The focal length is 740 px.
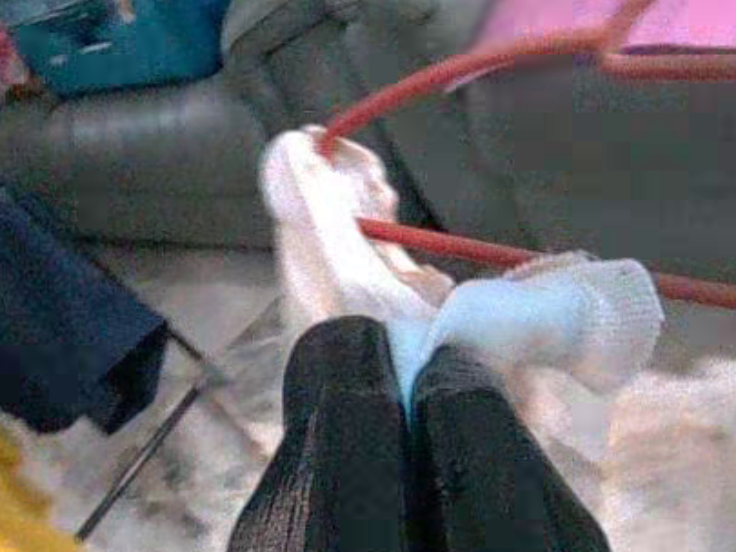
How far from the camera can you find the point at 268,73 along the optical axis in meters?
1.172

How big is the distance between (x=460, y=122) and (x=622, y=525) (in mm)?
570

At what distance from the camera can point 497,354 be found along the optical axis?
0.094 m

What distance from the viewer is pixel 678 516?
2.749 ft

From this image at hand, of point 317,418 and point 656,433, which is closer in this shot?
point 317,418

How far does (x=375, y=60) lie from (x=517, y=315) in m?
1.001

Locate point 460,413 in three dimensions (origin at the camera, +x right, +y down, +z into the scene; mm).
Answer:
(9, 14, 71)

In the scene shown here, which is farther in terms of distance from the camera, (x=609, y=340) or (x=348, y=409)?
(x=609, y=340)

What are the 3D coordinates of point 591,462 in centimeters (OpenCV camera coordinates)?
(28.4, 23.8, 92.5)

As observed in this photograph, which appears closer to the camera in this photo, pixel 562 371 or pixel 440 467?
pixel 440 467

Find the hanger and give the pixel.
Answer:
[631,48]

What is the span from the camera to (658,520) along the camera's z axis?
2.762 ft

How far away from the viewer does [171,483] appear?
1168 mm

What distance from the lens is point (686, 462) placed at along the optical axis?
34.77 inches

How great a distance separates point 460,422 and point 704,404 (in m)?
0.969

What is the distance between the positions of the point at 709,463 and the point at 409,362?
0.907m

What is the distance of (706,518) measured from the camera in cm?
82.7

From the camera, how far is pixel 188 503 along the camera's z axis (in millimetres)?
1120
